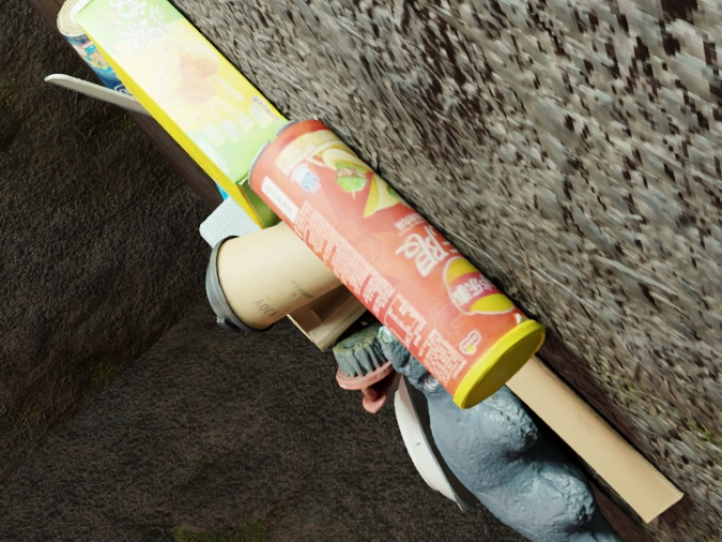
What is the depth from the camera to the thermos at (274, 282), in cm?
86.5
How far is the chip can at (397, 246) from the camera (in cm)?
63.9
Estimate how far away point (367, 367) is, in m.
0.911
